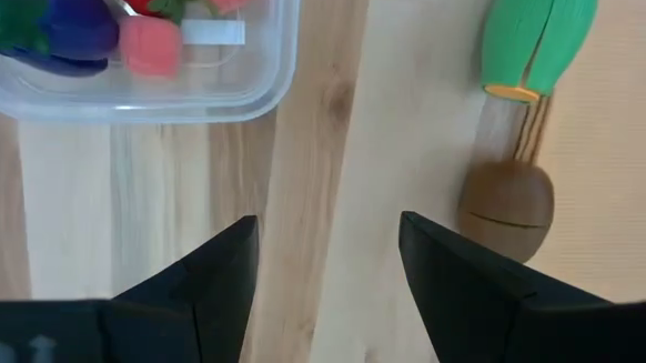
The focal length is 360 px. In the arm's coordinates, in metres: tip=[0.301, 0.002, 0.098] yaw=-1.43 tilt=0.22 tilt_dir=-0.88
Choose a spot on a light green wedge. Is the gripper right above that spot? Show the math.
Light green wedge: pixel (541, 18)
Going straight down, the gripper lands at: (278, 158)
Error right in the picture ≈ 0.124 m
Error up in the picture ≈ 0.074 m
Picture right, in the arm's axes = (cos(yaw), sin(yaw)) = (cos(-1.43), sin(-1.43)) = (0.140, -0.990)
Picture up, in the arm's axes = (-sin(yaw), cos(yaw)) = (0.990, 0.140)
Move = error right × picture right + error up × picture up = 0.124 × (0.140, -0.990) + 0.074 × (0.990, 0.140) = (0.091, -0.112) m
Target = tip + move = (0.301, 0.002) + (0.091, -0.112) = (0.392, -0.110) m
Distance to move = √(0.091² + (-0.112)²) = 0.144 m
Lined up (within 0.02 m)? 0.144 ≥ 0.02, so no
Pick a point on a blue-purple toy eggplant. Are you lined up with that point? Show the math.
Blue-purple toy eggplant: pixel (48, 26)
Going straight down, the gripper lands at: (278, 158)
Error right in the picture ≈ -0.088 m
Error up in the picture ≈ 0.064 m
Picture right, in the arm's axes = (cos(yaw), sin(yaw)) = (cos(-1.43), sin(-1.43)) = (0.140, -0.990)
Picture up, in the arm's axes = (-sin(yaw), cos(yaw)) = (0.990, 0.140)
Move = error right × picture right + error up × picture up = -0.088 × (0.140, -0.990) + 0.064 × (0.990, 0.140) = (0.051, 0.096) m
Target = tip + move = (0.301, 0.002) + (0.051, 0.096) = (0.352, 0.098) m
Distance to move = √(0.051² + 0.096²) = 0.109 m
Lined up (within 0.02 m)? 0.109 ≥ 0.02, so no
